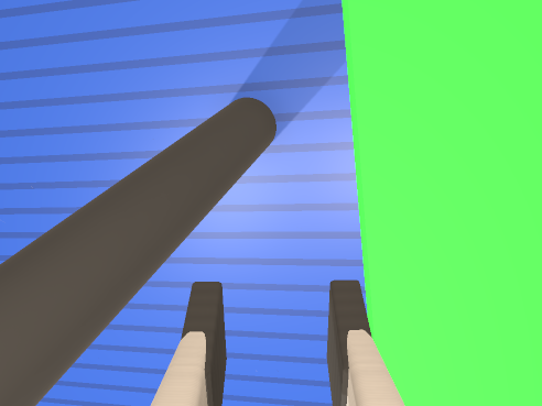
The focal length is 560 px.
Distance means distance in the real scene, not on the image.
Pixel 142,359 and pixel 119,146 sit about 44.9 cm from each other.
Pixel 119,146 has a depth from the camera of 96.3 cm.
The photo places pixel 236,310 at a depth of 103.5 cm.
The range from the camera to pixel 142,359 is 114.5 cm.
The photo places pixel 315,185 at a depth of 89.4 cm.
